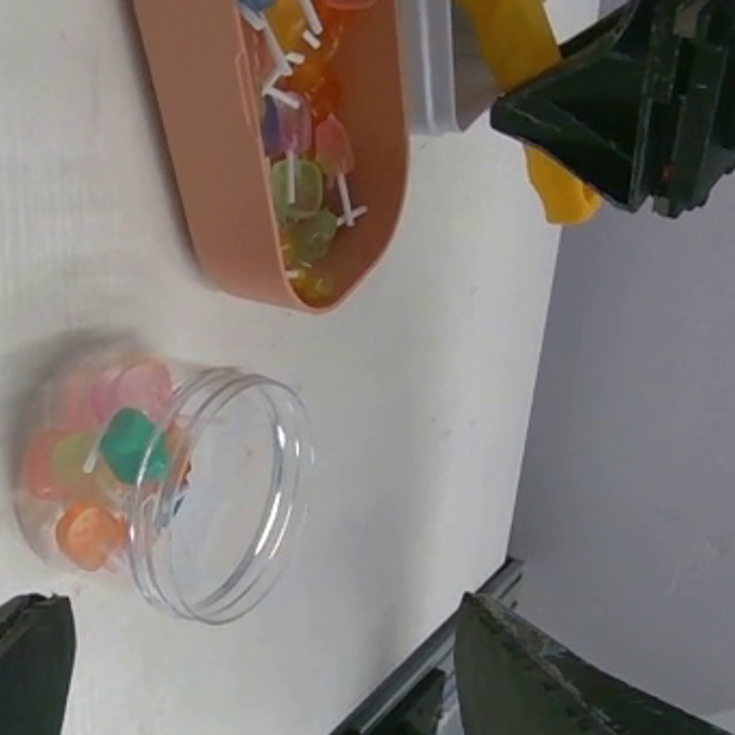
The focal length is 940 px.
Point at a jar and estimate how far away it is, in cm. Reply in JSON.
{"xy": [164, 467], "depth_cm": 28.4}
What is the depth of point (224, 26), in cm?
27.0
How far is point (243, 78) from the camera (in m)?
0.28
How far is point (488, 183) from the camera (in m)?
0.58
